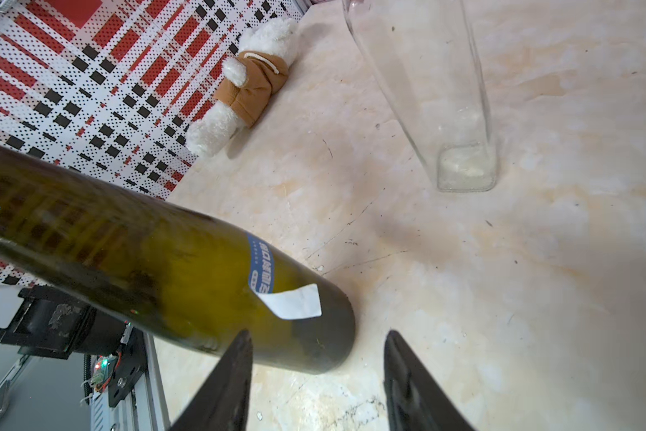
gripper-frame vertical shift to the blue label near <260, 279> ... Down: 3 centimetres.
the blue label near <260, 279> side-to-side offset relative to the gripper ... Left: 3 centimetres.
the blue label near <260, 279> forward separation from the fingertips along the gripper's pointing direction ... 7 centimetres.
